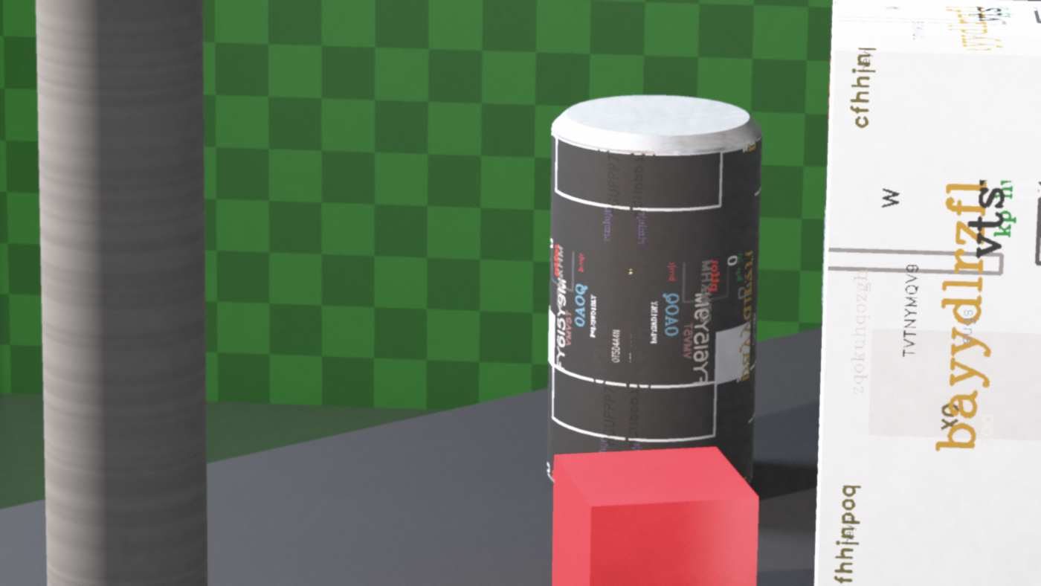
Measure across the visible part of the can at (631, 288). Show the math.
Physical size ≈ 6.5 cm
Opposite edges: (550, 287), (757, 290)
Apparent size = √((757 - 550)² + (290 - 287)²) = 207 px
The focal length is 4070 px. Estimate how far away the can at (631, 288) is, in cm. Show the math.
Distance = focal length × physical size / apparent size = 4070 × 6.5 / 207 = 127.8 cm
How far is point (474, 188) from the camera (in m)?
4.533
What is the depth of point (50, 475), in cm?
56.1
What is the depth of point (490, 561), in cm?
123.7
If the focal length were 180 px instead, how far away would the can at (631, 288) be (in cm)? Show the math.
Distance = focal length × physical size / apparent size = 180 × 6.5 / 207 = 5.7 cm
